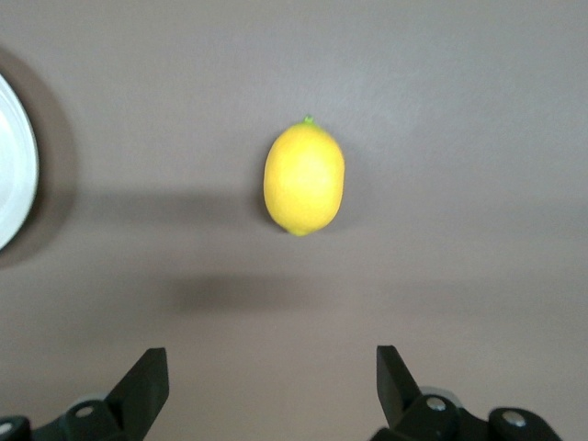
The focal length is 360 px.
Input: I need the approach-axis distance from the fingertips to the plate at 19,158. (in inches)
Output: 5.2 in
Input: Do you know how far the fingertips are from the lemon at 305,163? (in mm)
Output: 135 mm
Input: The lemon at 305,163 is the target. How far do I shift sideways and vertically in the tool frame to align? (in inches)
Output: Right 0.7 in, then up 3.6 in
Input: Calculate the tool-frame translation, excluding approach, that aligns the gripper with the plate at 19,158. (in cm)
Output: Left 20.9 cm, then up 9.6 cm
